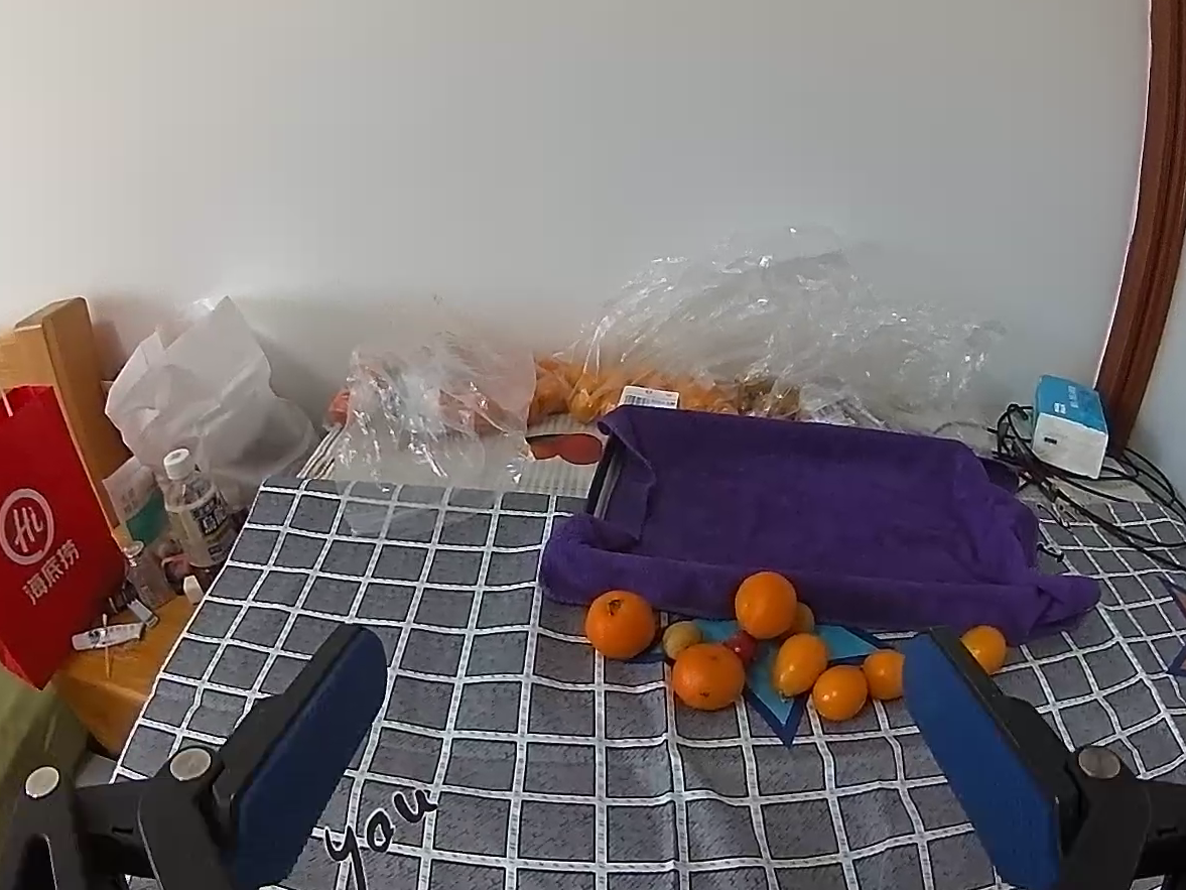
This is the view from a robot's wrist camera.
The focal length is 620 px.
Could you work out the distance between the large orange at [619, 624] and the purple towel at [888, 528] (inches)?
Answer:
Roughly 9.6 in.
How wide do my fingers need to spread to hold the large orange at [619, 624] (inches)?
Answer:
Roughly 1.7 in.
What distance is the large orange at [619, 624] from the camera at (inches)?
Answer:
Roughly 13.8 in.
